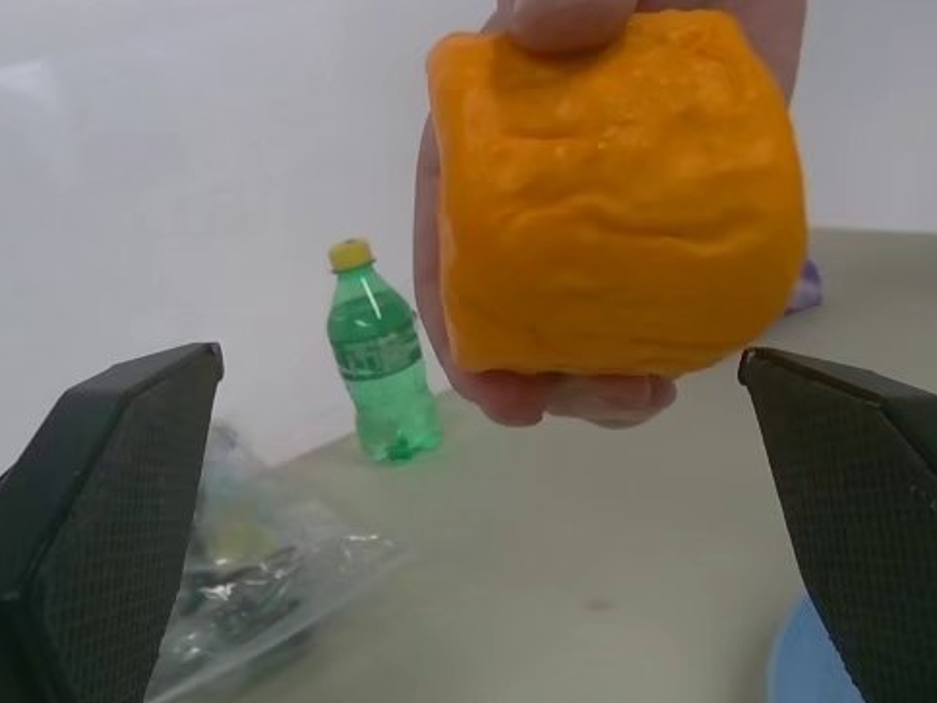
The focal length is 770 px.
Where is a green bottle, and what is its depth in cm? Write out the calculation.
Location: (370, 324)
Endpoints: (346, 243), (411, 458)
Size in pixels = sqrt((411 - 346)^2 + (458 - 243)^2) = 225 px
True size: about 16.5 cm
Distance = focal length * true size / size in pixels = 770 * 16.5 / 225 = 56.5 cm
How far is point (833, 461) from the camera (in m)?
0.084
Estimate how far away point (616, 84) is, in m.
0.109
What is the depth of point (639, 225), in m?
0.105
